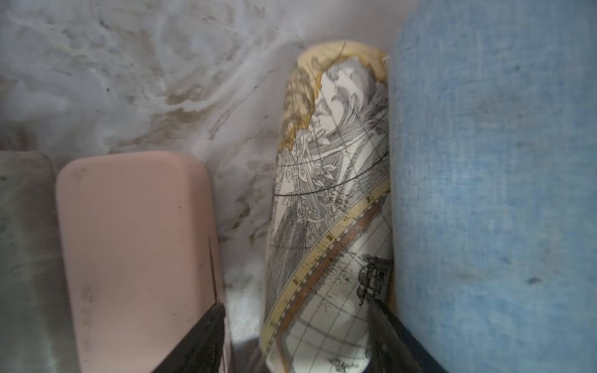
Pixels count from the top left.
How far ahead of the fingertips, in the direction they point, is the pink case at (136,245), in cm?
Roughly 1.8 cm.
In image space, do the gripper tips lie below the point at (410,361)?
No.
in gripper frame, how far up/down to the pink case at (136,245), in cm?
The TCP, moving up or down in the tool frame to center on the pink case at (136,245), needs to go 2.1 cm up.
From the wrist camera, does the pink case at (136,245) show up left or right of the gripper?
Confirmed: left.
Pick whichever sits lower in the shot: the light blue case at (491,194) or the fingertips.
The fingertips are lower in the shot.
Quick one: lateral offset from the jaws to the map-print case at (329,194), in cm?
Roughly 1.5 cm to the right for the map-print case at (329,194).
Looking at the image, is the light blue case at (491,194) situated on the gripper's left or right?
Right!
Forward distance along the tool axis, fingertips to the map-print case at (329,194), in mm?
16 mm.
